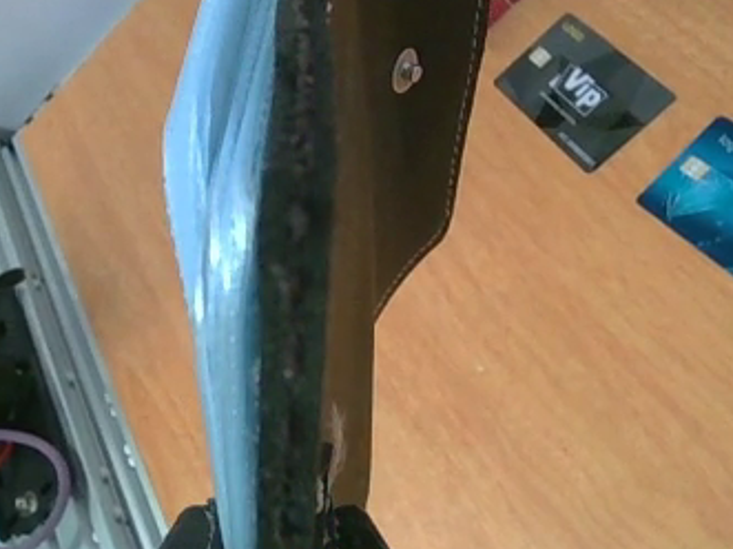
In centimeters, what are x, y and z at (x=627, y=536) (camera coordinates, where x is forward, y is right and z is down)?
(37.0, 10.5, 10.6)

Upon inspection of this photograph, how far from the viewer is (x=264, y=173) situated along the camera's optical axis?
0.072 meters

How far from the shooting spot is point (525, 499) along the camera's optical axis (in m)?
0.396

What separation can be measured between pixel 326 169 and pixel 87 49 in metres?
0.788

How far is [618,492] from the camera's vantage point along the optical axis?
0.378m

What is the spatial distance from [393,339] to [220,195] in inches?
15.21

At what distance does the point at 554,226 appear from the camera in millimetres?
435

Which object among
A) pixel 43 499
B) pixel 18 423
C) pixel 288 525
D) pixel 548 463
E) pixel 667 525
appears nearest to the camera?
pixel 288 525

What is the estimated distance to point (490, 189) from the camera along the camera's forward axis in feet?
1.512

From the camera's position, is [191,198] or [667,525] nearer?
[191,198]

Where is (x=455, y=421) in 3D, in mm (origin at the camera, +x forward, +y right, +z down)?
(426, 41, 70)

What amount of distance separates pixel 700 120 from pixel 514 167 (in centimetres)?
8.9

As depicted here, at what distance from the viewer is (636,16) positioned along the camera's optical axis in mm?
450

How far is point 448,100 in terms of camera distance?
15.9 cm

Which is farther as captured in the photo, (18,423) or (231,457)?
(18,423)

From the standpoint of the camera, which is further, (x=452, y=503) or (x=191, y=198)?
(x=452, y=503)

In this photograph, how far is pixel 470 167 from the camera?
470 millimetres

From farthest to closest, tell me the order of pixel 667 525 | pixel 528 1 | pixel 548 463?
1. pixel 528 1
2. pixel 548 463
3. pixel 667 525

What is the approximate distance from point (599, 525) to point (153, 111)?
0.428m

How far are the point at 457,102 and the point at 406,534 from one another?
0.299 meters

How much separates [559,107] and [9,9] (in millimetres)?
513

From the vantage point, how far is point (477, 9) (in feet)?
0.509

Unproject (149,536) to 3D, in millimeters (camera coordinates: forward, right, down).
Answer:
(515, -130, 157)
